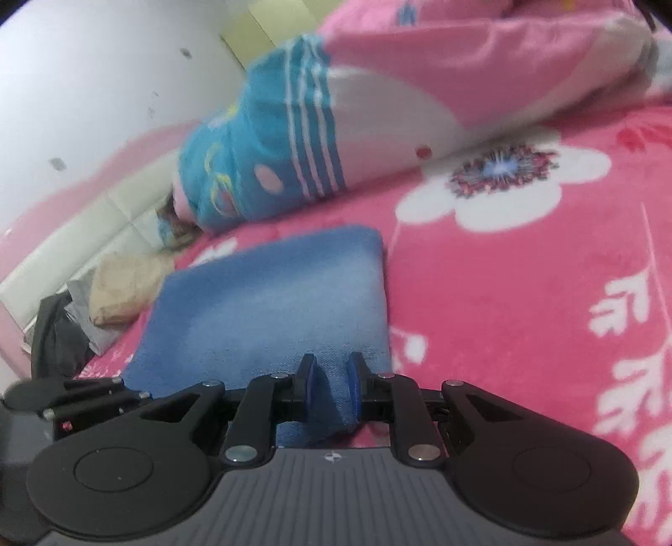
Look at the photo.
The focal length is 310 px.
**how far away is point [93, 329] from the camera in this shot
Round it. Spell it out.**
Fifty-eight centimetres.

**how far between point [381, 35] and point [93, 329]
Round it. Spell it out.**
Eighty centimetres.

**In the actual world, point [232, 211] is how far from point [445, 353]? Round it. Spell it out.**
Sixty-six centimetres.

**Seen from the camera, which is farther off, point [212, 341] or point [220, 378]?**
Point [212, 341].

